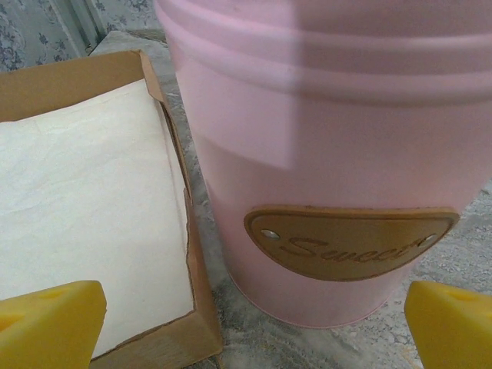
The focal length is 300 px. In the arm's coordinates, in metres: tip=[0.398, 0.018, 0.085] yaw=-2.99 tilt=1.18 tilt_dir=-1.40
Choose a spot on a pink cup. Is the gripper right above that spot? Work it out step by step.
Pink cup: pixel (330, 154)
Spot straight below the gripper: (261, 353)
Gap right in the picture ≈ 0.017 m
Gap up in the picture ≈ 0.007 m
Picture right, in the arm's axes = (cos(yaw), sin(yaw)) = (cos(-2.99), sin(-2.99)) = (-0.989, -0.151)
Picture up, in the arm's axes = (-sin(yaw), cos(yaw)) = (0.151, -0.989)
Move = gap right × picture right + gap up × picture up = 0.017 × (-0.989, -0.151) + 0.007 × (0.151, -0.989) = (-0.016, -0.009) m
New position = tip + move = (0.398, 0.018) + (-0.016, -0.009) = (0.382, 0.009) m
Length of the move = √((-0.016)² + (-0.009)²) = 0.018 m
Lined up (within 0.02 m)? 0.018 < 0.02, so yes
